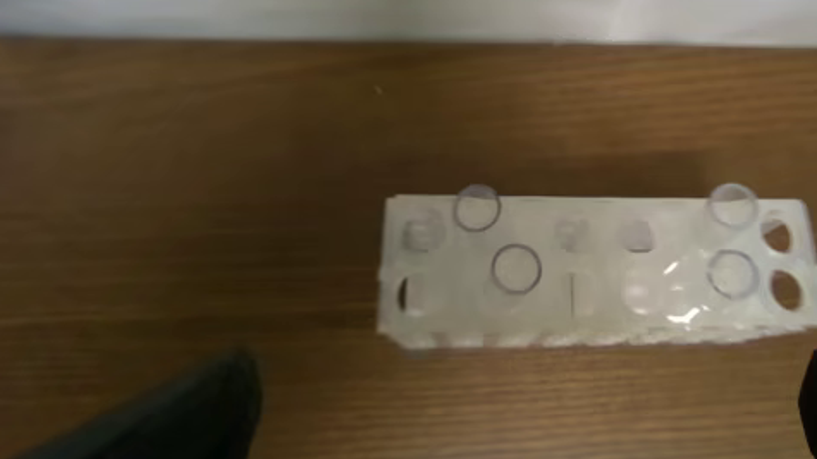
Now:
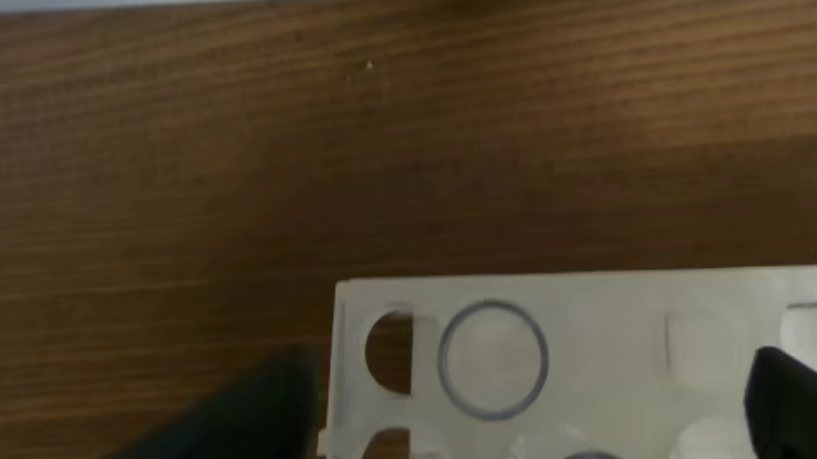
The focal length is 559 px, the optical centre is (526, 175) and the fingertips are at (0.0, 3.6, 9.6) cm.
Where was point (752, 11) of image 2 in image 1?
[639, 69]
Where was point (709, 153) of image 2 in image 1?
[606, 161]
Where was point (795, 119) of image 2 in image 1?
[663, 141]
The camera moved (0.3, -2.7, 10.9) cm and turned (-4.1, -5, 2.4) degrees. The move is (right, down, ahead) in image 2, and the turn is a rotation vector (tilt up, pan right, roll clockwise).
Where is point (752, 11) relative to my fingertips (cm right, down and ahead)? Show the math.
In image 1: (639, 69)
Lens distortion: small
Corrected for the turn = (639, 69) rotated by (4.1, 5, -2.4) degrees = (688, 18)
Parallax in x = 688 - 752 = -64 px
Pixels from centre = 688 - 526 = 162 px
Depth = (focal length · move right - pixels from centre · move ahead) / parallax = (559 · 0.3 - 162 · 10.9) / (-64) = (167.7 - 1765.8) / (-64) = -1598.1 / (-64) = 25.0 cm
Right of the camera = (x - centre x) · depth / focal length = (752 - 526) · 25.0 / 559 = 10.1 cm
Down from the camera = (y - centre y) · depth / focal length = (11 - 175) · 25.0 / 559 = -7.3 cm
Offset = (right, down, depth) - fingertips = (10.1, -7.3, 25.0) - (0.0, 3.6, 9.6) = (10.1, -10.9, 15.4) cm
Is that point where the fingertips would close? no
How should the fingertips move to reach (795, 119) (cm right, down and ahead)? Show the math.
In image 1: (663, 141)
Lens distortion: small
Corrected for the turn = (663, 141) rotated by (4.1, 5, -2.4) degrees = (715, 92)
Parallax in x = 715 - 795 = -80 px
Pixels from centre = 715 - 526 = 189 px
Depth = (focal length · move right - pixels from centre · move ahead) / parallax = (559 · 0.3 - 189 · 10.9) / (-80) = (167.7 - 2060.1) / (-80) = -1892.4 / (-80) = 23.7 cm
Right of the camera = (x - centre x) · depth / focal length = (795 - 526) · 23.7 / 559 = 11.4 cm
Down from the camera = (y - centre y) · depth / focal length = (119 - 175) · 23.7 / 559 = -2.4 cm
Offset = (right, down, depth) - fingertips = (11.4, -2.4, 23.7) - (0.0, 3.6, 9.6) = (11.4, -6.0, 14.1) cm
Is that point where the fingertips would close? no
